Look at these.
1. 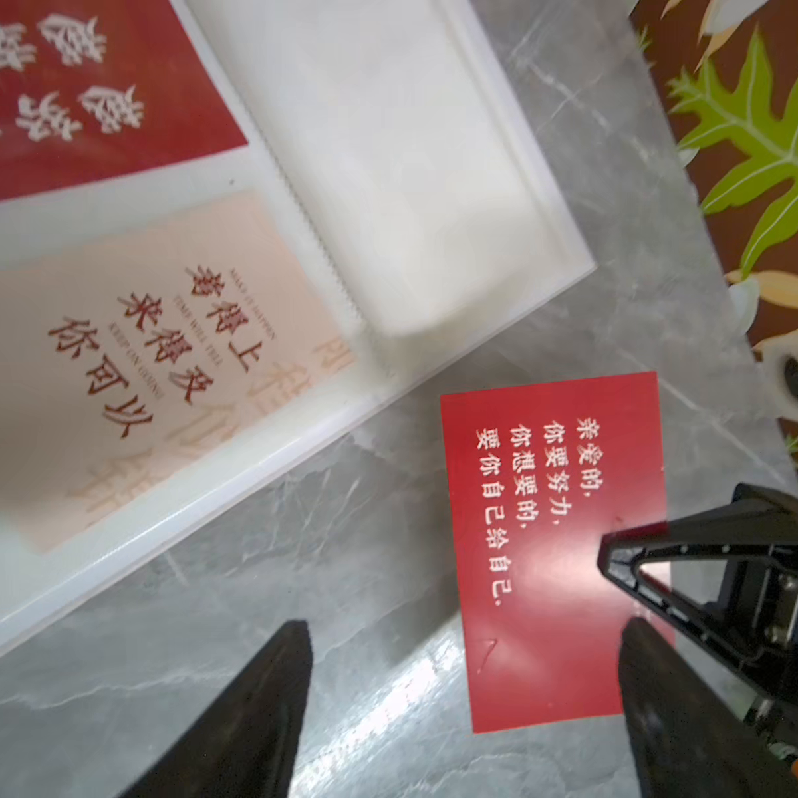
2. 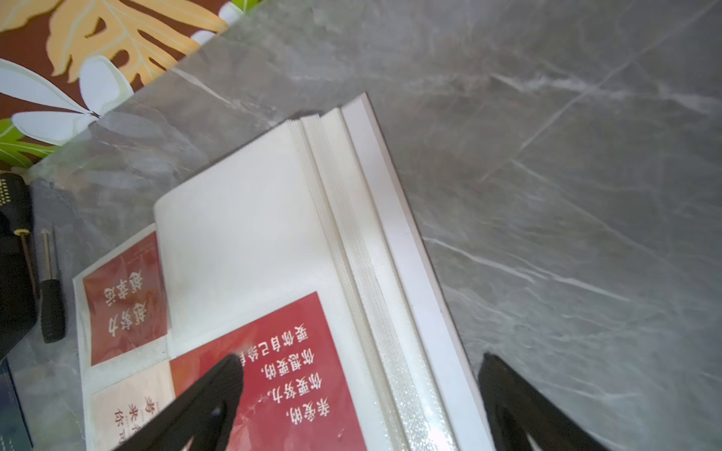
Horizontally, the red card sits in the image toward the left.
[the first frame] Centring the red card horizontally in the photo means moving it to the left.
